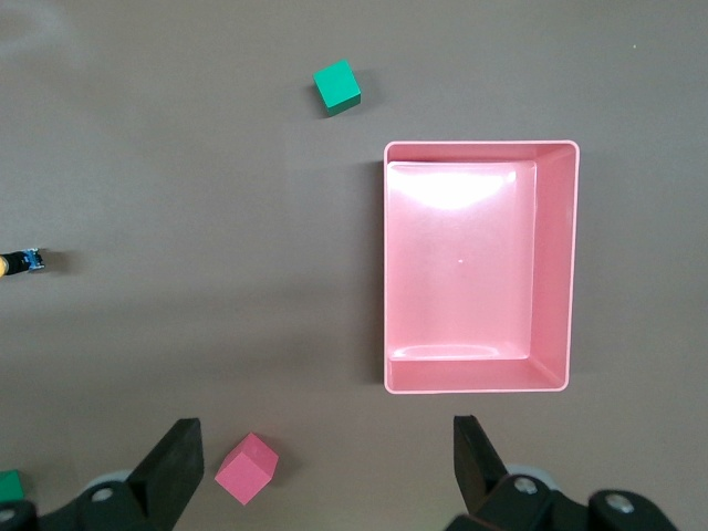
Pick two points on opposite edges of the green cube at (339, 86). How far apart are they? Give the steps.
True size ≈ 4.9 cm
Opposite edges: (321, 95), (355, 80)
Size in pixels = √((355 − 321)² + (95 − 80)²) = 37 px
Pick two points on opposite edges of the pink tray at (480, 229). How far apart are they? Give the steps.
True size ≈ 25.3 cm
Opposite edges: (386, 267), (573, 266)
Size in pixels = √((573 − 386)² + (267 − 266)²) = 187 px
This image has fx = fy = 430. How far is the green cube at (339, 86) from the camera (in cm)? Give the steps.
Depth = focal length × true size ÷ size in pixels = 430 × 4.9 ÷ 37 = 56.9 cm
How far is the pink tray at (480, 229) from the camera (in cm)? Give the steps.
Depth = focal length × true size ÷ size in pixels = 430 × 25.3 ÷ 187 = 58.2 cm
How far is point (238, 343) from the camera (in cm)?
65.6
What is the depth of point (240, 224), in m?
0.634
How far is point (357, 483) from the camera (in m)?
0.684
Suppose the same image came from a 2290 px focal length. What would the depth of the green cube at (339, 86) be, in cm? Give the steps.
Depth = focal length × true size ÷ size in pixels = 2290 × 4.9 ÷ 37 = 303.3 cm
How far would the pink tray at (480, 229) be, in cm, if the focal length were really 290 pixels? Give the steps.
Depth = focal length × true size ÷ size in pixels = 290 × 25.3 ÷ 187 = 39.2 cm
